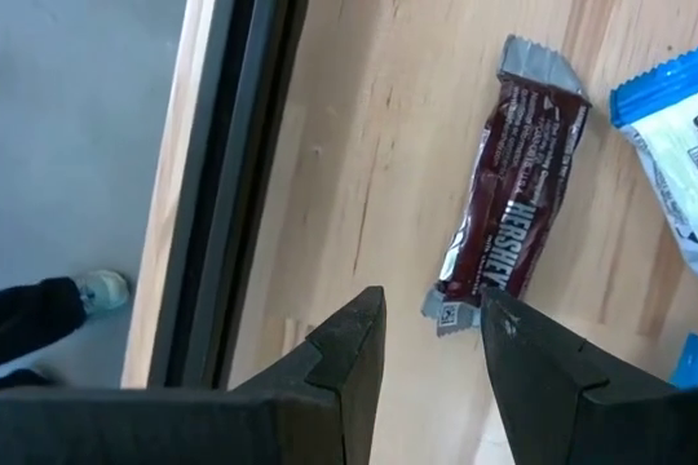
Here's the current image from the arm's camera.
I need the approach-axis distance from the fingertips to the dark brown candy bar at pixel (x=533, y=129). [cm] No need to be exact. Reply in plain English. Depth-wise, along the approach, the dark brown candy bar at pixel (x=533, y=129) lies in front of the fingers by 3 centimetres.
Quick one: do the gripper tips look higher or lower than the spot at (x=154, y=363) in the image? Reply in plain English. In the image, the gripper tips appear higher than the spot at (x=154, y=363).
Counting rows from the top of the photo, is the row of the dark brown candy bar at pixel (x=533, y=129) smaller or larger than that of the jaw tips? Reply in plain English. The row number is smaller for the dark brown candy bar at pixel (x=533, y=129).
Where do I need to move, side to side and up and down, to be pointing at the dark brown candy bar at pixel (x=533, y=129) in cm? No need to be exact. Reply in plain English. You point straight at the dark brown candy bar at pixel (x=533, y=129) after moving 3 centimetres right and 4 centimetres up.
